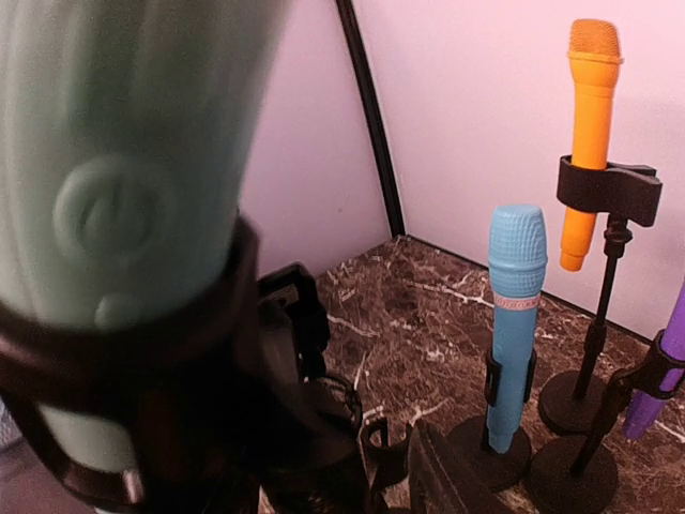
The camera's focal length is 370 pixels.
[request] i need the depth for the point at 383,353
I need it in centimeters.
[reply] 59.8 cm or so.
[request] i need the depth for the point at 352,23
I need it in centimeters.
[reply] 76.2 cm or so.
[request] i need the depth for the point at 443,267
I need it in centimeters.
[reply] 78.1 cm or so.
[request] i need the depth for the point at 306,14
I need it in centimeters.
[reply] 72.5 cm or so.
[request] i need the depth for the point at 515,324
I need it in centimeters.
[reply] 24.4 cm or so.
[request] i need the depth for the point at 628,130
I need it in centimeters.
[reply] 36.8 cm or so.
